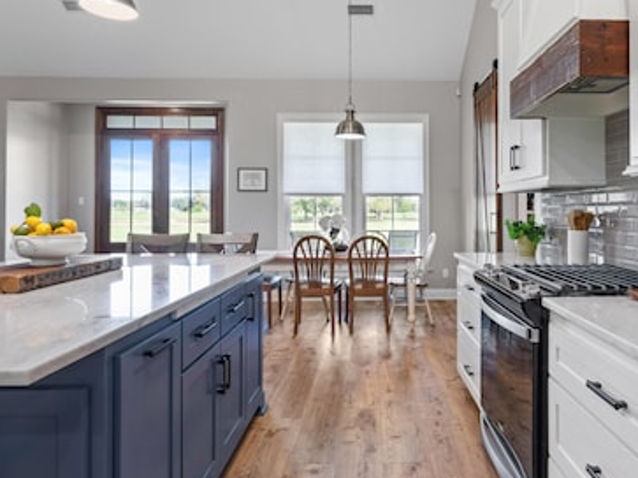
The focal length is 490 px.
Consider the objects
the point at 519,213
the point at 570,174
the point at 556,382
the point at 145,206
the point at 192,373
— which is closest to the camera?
the point at 556,382

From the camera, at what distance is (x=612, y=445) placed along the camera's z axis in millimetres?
1117

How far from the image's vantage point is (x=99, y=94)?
21.6ft

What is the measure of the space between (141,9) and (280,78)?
1.70 meters

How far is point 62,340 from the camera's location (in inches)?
45.3

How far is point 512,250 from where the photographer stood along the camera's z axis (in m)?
3.68

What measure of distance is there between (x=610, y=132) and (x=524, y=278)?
3.14 ft

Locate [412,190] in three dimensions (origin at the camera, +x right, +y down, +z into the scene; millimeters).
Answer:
(1230, -633, 6189)

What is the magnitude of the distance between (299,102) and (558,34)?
4.87 metres

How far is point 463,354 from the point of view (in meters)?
2.91

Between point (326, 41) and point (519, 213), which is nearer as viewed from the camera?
point (519, 213)

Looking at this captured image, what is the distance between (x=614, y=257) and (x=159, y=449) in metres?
2.03

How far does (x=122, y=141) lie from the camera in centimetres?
745

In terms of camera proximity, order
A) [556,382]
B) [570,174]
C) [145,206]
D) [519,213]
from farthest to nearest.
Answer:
[145,206], [519,213], [570,174], [556,382]

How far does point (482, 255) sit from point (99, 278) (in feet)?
7.08

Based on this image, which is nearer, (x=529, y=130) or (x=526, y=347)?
(x=526, y=347)

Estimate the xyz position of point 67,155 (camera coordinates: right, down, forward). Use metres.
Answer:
(-3.60, -1.25, 7.66)

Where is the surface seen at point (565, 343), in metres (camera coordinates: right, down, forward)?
(0.74, 0.31, 1.39)

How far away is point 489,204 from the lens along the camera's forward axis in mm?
4446

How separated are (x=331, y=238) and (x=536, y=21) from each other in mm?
3303

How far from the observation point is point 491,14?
432cm

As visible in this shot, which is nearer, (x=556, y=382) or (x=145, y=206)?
(x=556, y=382)

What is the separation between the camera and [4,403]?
121cm
